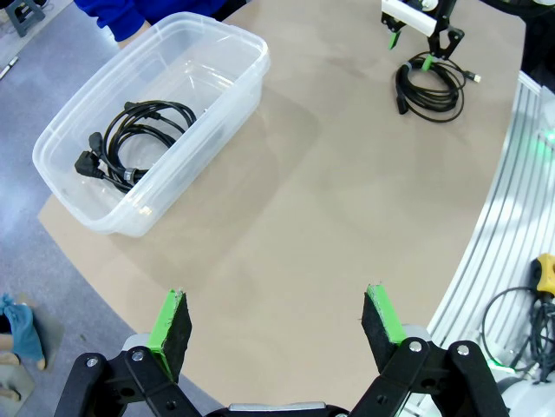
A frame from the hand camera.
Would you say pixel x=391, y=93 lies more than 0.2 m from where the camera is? yes
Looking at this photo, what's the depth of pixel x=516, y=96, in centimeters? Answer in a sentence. Pixel x=516, y=96 sits 67.5 cm from the camera.
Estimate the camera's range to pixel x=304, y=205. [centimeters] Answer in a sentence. Pixel x=304, y=205 sits 43.0 cm from the camera.
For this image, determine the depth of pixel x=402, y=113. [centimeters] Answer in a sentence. The camera is separated from pixel x=402, y=113 by 47.0 cm.
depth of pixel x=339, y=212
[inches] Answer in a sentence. The range from the camera to pixel x=339, y=212 is 16.8 in.
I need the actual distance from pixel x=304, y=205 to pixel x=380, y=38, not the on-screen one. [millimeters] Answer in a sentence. The straight-line distance between pixel x=304, y=205 and pixel x=380, y=38 is 395 mm.
